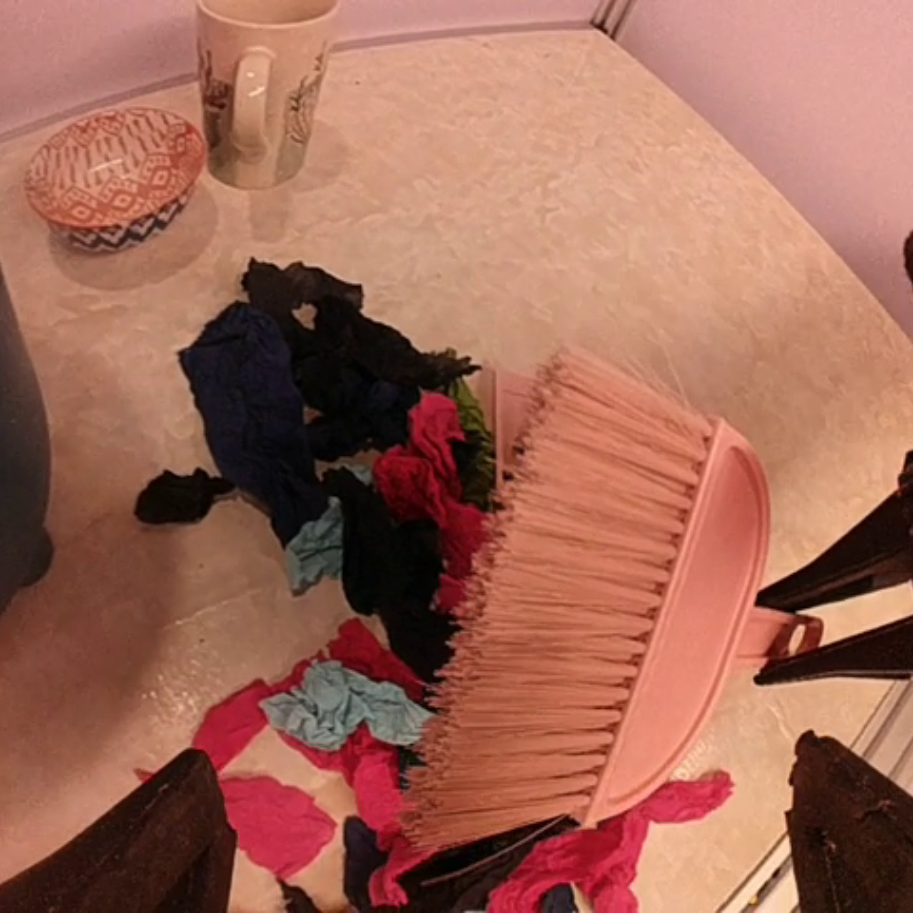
**Question:** Which way in the image should the beige mug at 263,48 be dragged so it ends up nearer the pink dustpan at 723,632, right or left?
**Answer:** Right.

**Question:** Reading across the image the way English is read, which one comes earlier, the beige mug at 263,48 or the pink dustpan at 723,632?
**Answer:** The beige mug.

**Question:** Suppose you skip the beige mug at 263,48 except when it is nearer the camera than the handle at 771,628. Do you skip the beige mug at 263,48?
**Answer:** Yes.

**Question:** From the wrist camera's view, which side of the handle at 771,628 faces away from the gripper: left or right?
**Answer:** Right.

**Question:** To stretch a string straight from the camera to one object, which needs the shorter string, the beige mug at 263,48 or the pink dustpan at 723,632?
**Answer:** The pink dustpan.

**Question:** Someone who gets it right says the handle at 771,628 is on which side of the gripper in the camera view, right or left?
**Answer:** Right.

